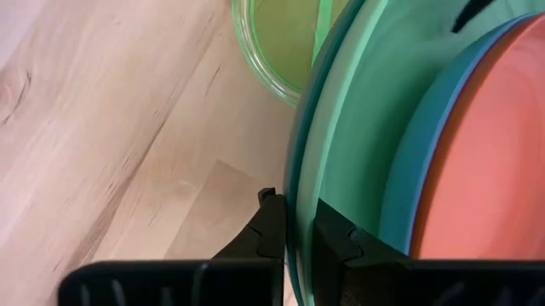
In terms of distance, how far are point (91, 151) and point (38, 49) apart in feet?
0.221

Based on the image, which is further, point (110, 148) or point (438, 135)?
point (110, 148)

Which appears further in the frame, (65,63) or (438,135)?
(65,63)

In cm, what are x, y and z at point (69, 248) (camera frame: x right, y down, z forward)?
(-13.4, 6.3, 18.2)

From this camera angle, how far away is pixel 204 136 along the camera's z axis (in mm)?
209

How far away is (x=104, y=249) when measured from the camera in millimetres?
190

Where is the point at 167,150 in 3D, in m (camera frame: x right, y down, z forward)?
(-0.075, -0.003, 0.200)

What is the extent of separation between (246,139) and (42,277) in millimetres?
164

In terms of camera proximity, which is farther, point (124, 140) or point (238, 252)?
point (124, 140)

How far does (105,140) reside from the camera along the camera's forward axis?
0.604ft

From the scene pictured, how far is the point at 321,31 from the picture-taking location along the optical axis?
0.238 meters

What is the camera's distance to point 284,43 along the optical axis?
0.226 metres

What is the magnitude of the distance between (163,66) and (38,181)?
0.108m

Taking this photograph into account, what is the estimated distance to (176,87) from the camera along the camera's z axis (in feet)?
0.650

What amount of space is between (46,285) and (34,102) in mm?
118

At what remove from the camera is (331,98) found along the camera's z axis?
84mm

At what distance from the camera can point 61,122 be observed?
174 mm
